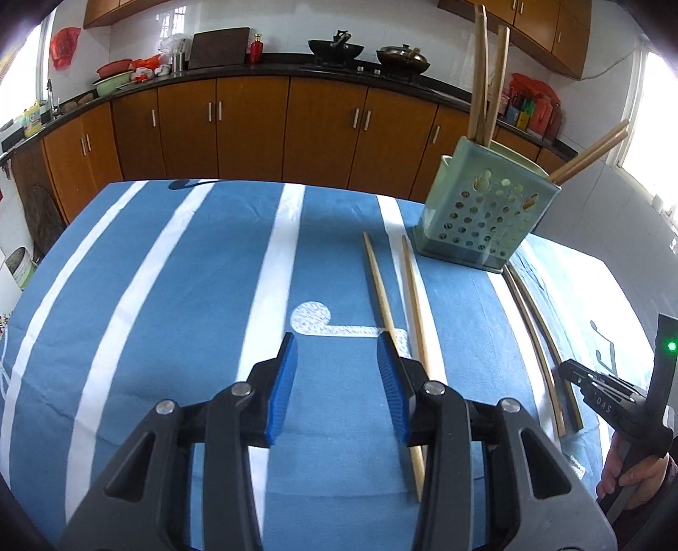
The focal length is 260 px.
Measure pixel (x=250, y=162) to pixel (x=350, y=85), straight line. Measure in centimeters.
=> I get 65.7 cm.
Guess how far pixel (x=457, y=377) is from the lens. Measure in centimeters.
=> 18.5 cm from the camera.
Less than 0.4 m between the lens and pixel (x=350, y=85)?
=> No.
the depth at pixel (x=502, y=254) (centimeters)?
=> Approximately 27.1 cm.
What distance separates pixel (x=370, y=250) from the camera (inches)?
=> I'd say 10.5 in.
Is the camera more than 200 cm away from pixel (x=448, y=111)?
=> No.
